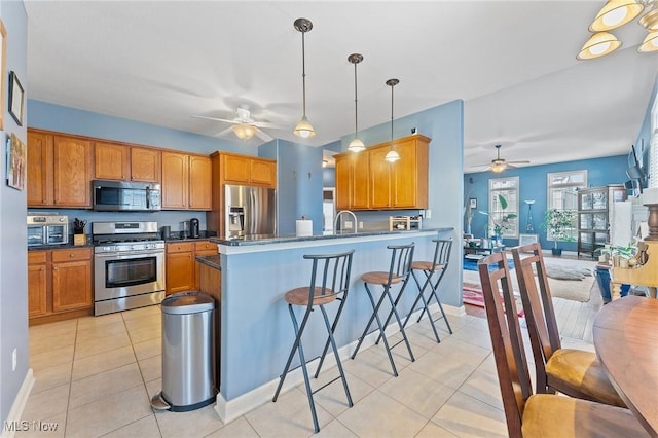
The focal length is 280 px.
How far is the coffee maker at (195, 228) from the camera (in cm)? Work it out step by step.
Edges: (194, 217), (194, 238)
Physical size ≈ 35.8 cm
Apparent size = 238 − 217 = 21 px
Distance = focal length × physical size ÷ apparent size = 280 × 35.8 ÷ 21 = 477.3 cm
